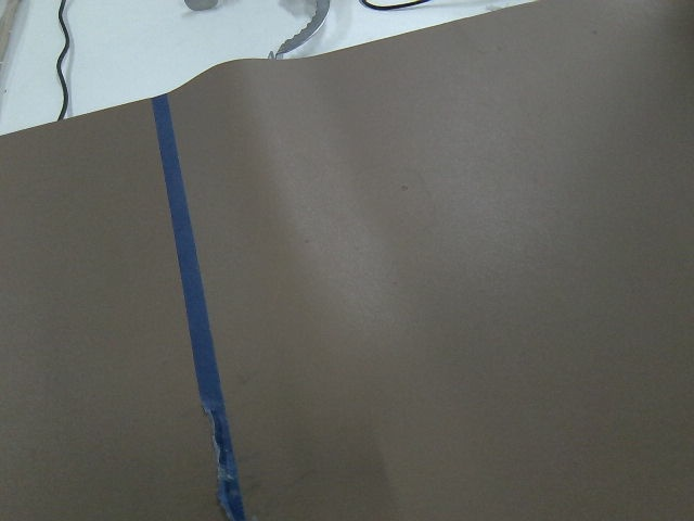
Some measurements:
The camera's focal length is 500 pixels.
closer to camera (pixel (550, 248) vs pixel (102, 24))	Pixel (550, 248)
camera depth of pixel (618, 47)	0.318 m
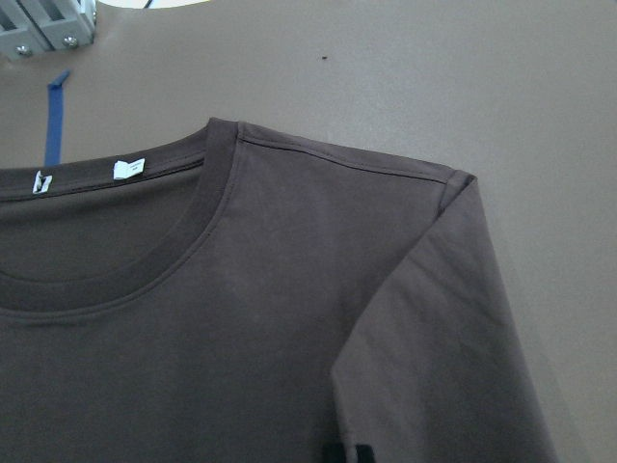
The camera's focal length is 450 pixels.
closer to camera (pixel (43, 320) vs pixel (597, 404))	Pixel (597, 404)
camera depth of pixel (445, 154)	0.271 m
